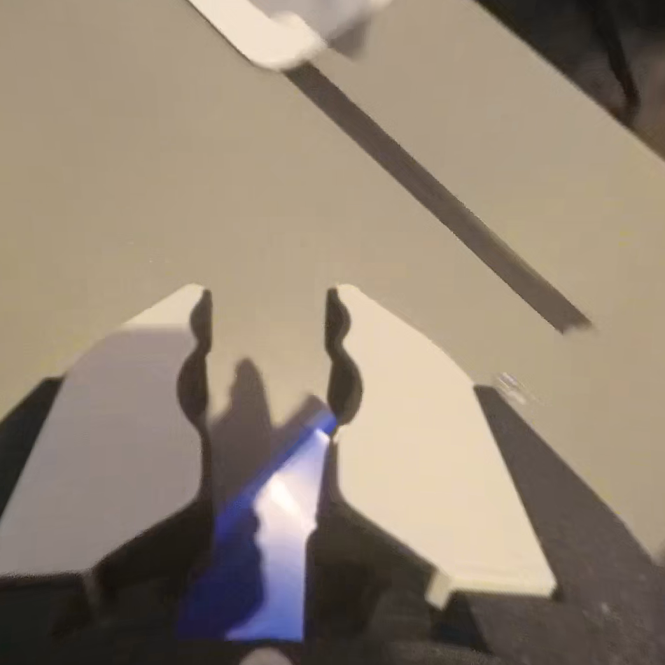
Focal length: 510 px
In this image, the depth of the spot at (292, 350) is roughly 36.4 cm.
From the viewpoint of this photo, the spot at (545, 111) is 45.3 cm away.
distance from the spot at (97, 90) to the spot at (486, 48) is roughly 32.8 cm
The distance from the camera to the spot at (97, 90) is 38.1 cm.
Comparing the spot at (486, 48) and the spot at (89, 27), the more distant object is the spot at (486, 48).
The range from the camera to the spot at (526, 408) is 38.7 cm.
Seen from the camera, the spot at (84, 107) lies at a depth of 37.6 cm.
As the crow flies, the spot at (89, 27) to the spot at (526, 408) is 45.1 cm.
